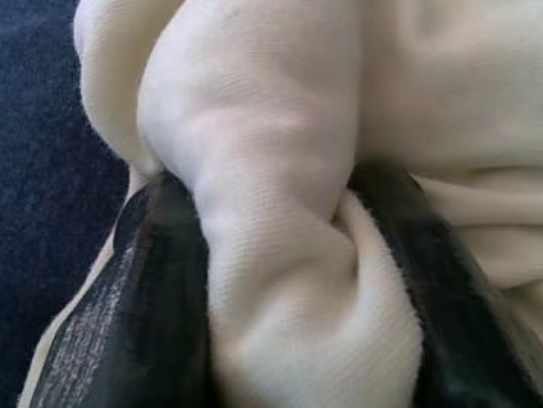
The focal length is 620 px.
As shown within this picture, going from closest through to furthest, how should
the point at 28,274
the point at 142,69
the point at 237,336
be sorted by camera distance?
the point at 237,336, the point at 142,69, the point at 28,274

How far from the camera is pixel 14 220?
0.12 meters

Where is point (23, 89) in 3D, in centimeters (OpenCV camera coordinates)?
(-5.9, -2.7, 14.2)

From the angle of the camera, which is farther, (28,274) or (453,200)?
(28,274)

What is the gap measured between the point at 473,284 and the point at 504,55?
3.8 cm

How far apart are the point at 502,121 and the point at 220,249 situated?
0.05 meters

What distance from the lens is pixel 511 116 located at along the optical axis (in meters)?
0.09

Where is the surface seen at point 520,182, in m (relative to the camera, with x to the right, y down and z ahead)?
(0.036, -0.003, 0.092)

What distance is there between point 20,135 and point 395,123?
86 millimetres

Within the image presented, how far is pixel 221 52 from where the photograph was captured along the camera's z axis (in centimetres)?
6.8

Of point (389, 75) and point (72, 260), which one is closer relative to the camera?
point (389, 75)

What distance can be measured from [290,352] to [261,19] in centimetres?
3.6

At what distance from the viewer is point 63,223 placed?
0.12 m

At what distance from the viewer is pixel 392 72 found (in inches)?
3.35

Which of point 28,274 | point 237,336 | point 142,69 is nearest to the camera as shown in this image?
point 237,336

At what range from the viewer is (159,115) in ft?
0.23

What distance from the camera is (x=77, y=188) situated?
0.406 feet

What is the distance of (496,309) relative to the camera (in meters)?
0.06

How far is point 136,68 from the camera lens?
82 millimetres

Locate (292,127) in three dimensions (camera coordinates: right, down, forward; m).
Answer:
(0.002, -0.008, 0.067)
